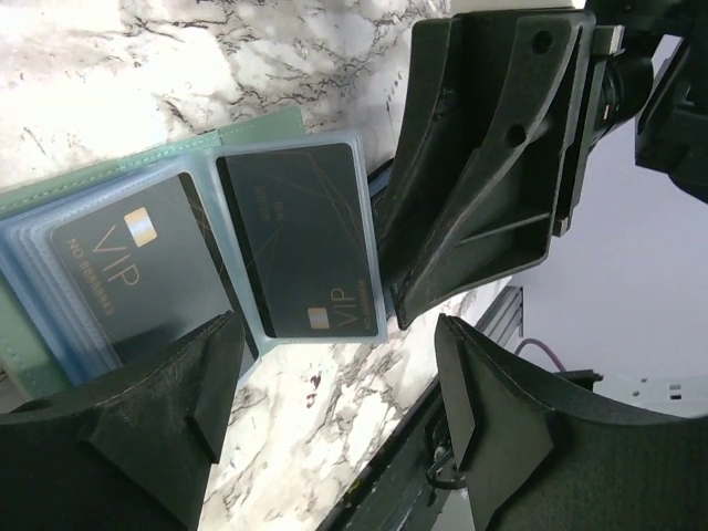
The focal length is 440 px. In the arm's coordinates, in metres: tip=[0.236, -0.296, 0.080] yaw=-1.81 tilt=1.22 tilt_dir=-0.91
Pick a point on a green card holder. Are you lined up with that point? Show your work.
Green card holder: pixel (28, 362)
Spot straight below the gripper: (204, 311)
Gap right in the picture ≈ -0.070 m
Gap up in the picture ≈ -0.005 m
Picture right, in the arm's axes = (cos(yaw), sin(yaw)) = (cos(-1.81), sin(-1.81)) = (-0.237, -0.972)
Picture up, in the arm's axes = (-sin(yaw), cos(yaw)) = (0.972, -0.237)
Move = gap right × picture right + gap up × picture up = -0.070 × (-0.237, -0.972) + (-0.005) × (0.972, -0.237) = (0.012, 0.069) m
Target = tip + move = (0.236, -0.296) + (0.012, 0.069) = (0.248, -0.227) m
Length of the move = √(0.012² + 0.069²) = 0.070 m
Lined up (within 0.02 m)? 0.070 ≥ 0.02, so no
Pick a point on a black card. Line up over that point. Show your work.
Black card: pixel (293, 198)
Spot straight below the gripper: (204, 311)
Gap right in the picture ≈ 0.007 m
Gap up in the picture ≈ 0.046 m
Picture right, in the arm's axes = (cos(yaw), sin(yaw)) = (cos(-1.81), sin(-1.81)) = (-0.237, -0.972)
Picture up, in the arm's axes = (-sin(yaw), cos(yaw)) = (0.972, -0.237)
Move = gap right × picture right + gap up × picture up = 0.007 × (-0.237, -0.972) + 0.046 × (0.972, -0.237) = (0.043, -0.018) m
Target = tip + move = (0.236, -0.296) + (0.043, -0.018) = (0.279, -0.314) m
Length of the move = √(0.043² + (-0.018)²) = 0.047 m
Already lined up (within 0.02 m)? 0.047 ≥ 0.02, so no
